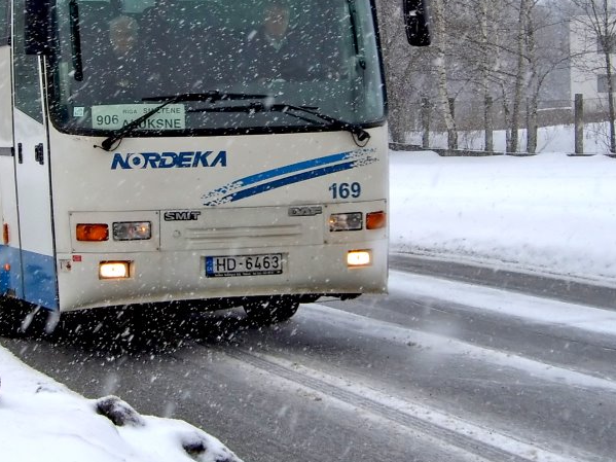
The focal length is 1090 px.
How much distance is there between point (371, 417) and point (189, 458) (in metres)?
1.59

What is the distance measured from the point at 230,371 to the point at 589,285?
5.06m

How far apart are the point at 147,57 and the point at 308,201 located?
5.00 ft

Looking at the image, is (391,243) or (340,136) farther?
(391,243)

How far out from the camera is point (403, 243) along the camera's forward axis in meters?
15.3

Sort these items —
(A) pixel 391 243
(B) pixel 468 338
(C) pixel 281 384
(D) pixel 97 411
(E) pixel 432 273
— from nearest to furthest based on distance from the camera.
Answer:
(D) pixel 97 411
(C) pixel 281 384
(B) pixel 468 338
(E) pixel 432 273
(A) pixel 391 243

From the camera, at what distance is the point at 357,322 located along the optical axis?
30.3 ft

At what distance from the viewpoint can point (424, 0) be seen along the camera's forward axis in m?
8.49

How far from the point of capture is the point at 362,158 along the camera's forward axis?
311 inches

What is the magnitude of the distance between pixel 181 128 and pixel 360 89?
1.37 meters

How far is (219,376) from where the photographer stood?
7.22 metres

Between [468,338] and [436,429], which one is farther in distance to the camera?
[468,338]

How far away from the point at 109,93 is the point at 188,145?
65 centimetres

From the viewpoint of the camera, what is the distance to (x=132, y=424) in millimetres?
4984

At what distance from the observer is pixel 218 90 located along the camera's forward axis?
24.7 ft

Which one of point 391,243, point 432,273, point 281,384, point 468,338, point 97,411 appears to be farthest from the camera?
point 391,243

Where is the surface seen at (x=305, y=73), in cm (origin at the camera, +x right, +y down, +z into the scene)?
(-1, -112, 777)

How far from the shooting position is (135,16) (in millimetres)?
7471

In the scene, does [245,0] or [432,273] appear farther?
[432,273]

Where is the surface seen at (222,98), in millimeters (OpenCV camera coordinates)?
(-593, -923, 7560)

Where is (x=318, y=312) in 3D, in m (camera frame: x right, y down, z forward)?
(0.09, 0.73, 10.00)

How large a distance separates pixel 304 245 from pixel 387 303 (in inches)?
99.7

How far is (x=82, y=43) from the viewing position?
739cm
